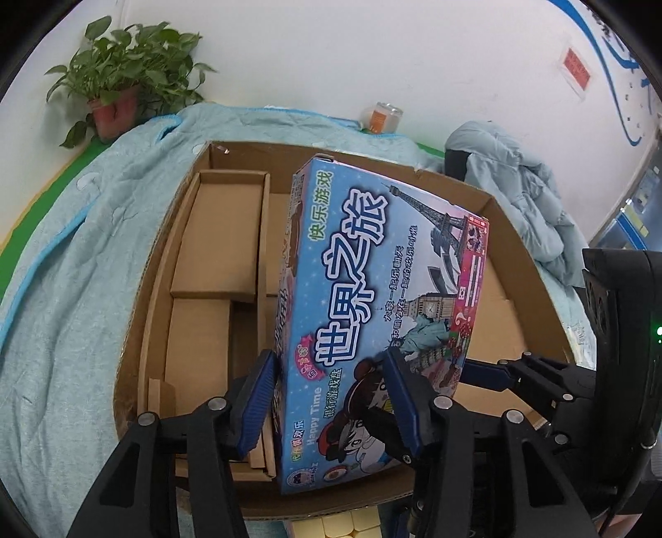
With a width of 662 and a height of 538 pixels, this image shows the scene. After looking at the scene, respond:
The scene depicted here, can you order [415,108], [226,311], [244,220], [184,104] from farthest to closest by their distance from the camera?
1. [415,108]
2. [184,104]
3. [244,220]
4. [226,311]

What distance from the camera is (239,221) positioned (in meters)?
0.239

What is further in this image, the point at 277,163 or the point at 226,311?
the point at 277,163

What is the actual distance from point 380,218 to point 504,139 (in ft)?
2.003

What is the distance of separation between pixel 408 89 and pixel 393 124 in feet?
0.509

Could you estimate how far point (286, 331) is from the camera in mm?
104

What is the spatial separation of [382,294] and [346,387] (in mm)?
46

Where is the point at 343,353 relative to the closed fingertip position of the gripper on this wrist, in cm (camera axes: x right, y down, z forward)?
(0.5, -0.5, -2.1)

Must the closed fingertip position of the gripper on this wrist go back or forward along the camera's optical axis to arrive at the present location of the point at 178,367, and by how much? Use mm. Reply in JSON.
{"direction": "forward", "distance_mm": 35}

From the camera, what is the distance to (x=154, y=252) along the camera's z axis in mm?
170

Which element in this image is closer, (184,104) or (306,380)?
(306,380)

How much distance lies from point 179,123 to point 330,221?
0.580 metres

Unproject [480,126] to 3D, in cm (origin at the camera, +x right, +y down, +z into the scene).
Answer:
(41.1, -44.3, 50.7)

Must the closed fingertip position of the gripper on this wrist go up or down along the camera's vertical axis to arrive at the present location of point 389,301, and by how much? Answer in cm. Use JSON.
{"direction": "up", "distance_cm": 2.8}

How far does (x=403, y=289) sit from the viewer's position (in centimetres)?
11.5

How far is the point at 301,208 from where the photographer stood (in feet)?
0.312

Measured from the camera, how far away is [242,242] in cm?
22.8

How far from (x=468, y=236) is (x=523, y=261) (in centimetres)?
32.9

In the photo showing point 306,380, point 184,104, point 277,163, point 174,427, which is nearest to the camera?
point 174,427

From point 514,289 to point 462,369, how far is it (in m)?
0.319

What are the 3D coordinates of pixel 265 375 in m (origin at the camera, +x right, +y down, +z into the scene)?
(-0.027, 0.036, 0.097)

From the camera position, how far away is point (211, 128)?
19.58 inches

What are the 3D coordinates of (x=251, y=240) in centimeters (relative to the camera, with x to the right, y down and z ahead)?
(-7.6, -4.4, 23.1)

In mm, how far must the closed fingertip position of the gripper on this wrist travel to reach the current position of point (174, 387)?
128

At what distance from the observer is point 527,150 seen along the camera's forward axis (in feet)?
1.284

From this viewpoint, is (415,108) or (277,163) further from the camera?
(415,108)

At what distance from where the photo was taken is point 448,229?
122 millimetres
